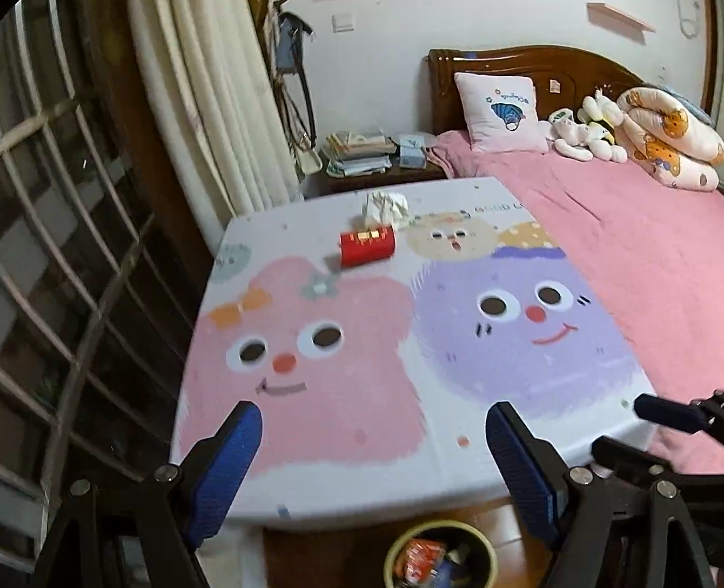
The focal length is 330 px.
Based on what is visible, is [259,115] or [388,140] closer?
[259,115]

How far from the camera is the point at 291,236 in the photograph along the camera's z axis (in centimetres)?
65.8

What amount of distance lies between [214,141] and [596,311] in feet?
2.672

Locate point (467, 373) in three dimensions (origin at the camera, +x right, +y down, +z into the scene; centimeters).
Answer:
(13.0, 9.7, 39.0)

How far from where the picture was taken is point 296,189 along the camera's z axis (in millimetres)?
1049

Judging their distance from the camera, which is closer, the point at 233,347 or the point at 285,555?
the point at 233,347

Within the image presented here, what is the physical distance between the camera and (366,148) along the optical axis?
1210 millimetres

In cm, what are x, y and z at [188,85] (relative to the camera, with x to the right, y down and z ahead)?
(-36.8, -45.2, 53.8)

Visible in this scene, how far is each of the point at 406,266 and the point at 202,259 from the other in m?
0.642

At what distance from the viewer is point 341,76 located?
1.239 metres

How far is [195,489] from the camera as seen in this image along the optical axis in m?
0.067

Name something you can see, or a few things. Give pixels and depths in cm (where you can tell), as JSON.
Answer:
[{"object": "barred window", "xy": [20, 255]}, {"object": "pink cover", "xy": [668, 255]}, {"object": "round trash bin", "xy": [438, 568], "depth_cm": 58.3}, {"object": "crumpled white tissue", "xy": [386, 206], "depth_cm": 58.5}, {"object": "table", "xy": [478, 472], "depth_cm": 30.2}, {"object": "red tissue box", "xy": [366, 248], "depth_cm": 53.8}]

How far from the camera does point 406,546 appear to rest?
0.604 metres

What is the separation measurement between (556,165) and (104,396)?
154.7 cm

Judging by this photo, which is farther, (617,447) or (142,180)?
(142,180)

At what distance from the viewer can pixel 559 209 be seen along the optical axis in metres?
0.857

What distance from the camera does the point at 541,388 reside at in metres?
0.358

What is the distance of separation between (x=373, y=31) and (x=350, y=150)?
600 millimetres
